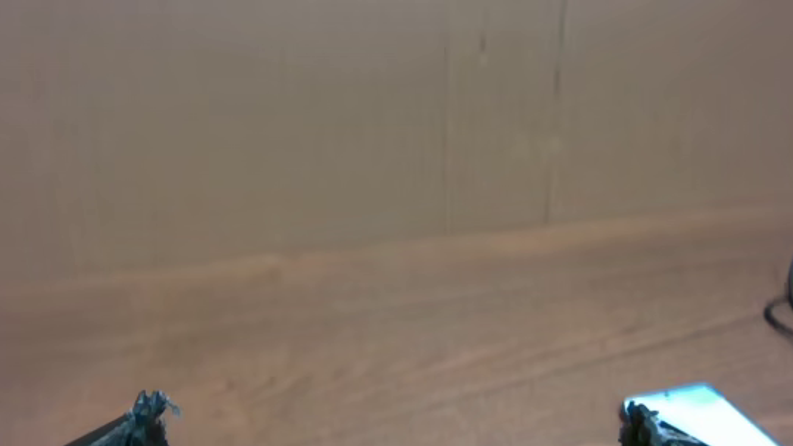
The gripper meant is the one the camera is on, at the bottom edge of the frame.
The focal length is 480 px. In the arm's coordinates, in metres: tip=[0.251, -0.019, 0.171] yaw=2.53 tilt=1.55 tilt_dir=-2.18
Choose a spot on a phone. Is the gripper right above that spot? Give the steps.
Phone: pixel (693, 406)
Spot straight below the gripper: below the picture
Error right in the picture ~ 0.205 m
Error up in the picture ~ 0.185 m
Picture right, in the arm's axes = (cos(yaw), sin(yaw)) = (cos(2.53), sin(2.53)) = (-0.819, 0.574)
Picture up, in the arm's axes = (-sin(yaw), cos(yaw)) = (-0.574, -0.819)
Move = error right * picture right + error up * picture up = 0.205 * (-0.819, 0.574) + 0.185 * (-0.574, -0.819) = (-0.274, -0.034) m
Target = tip + move = (0.251, -0.019) + (-0.274, -0.034) = (-0.023, -0.053) m
Length of the move = sqrt((-0.274)**2 + (-0.034)**2) = 0.276 m
Lined up (within 0.02 m)? 0.276 >= 0.02, so no
